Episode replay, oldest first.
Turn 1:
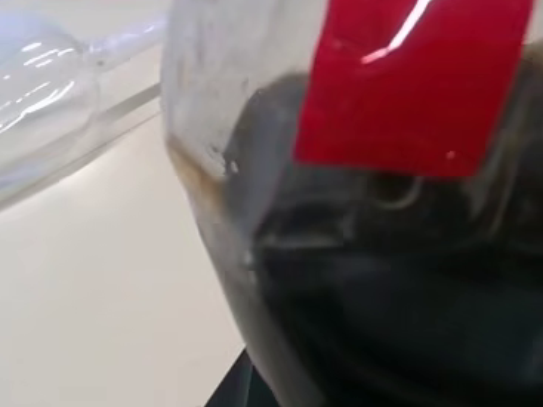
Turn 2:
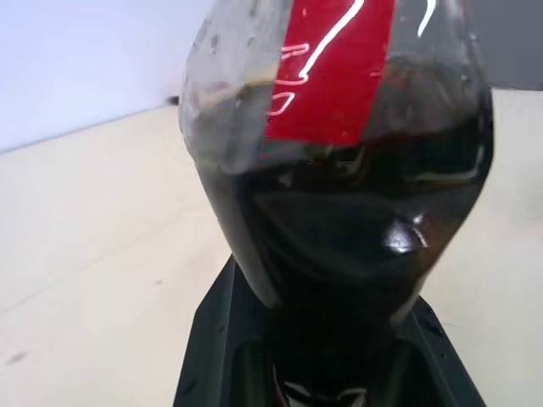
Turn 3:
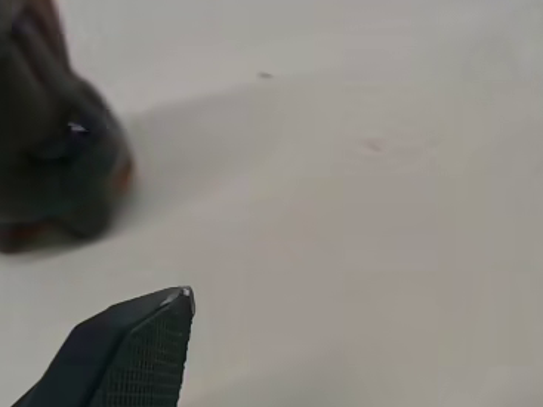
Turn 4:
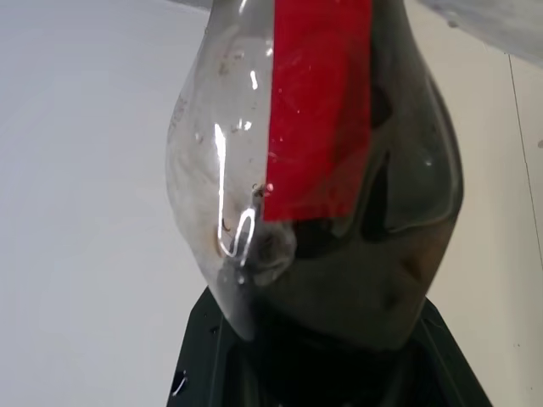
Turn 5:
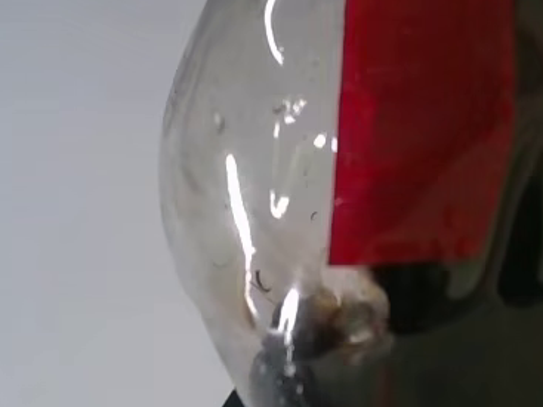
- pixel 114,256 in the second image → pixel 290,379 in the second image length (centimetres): 23.8
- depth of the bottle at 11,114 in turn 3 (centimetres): 15.0
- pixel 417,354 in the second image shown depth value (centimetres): 6.2
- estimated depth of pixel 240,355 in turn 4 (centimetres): 6.4
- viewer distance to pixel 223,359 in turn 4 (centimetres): 6.1
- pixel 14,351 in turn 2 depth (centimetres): 19.8
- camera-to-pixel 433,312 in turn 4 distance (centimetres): 7.5
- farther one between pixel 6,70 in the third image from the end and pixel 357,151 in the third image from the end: pixel 357,151 in the third image from the end
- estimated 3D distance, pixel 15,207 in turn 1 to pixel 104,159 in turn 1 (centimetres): 4.4
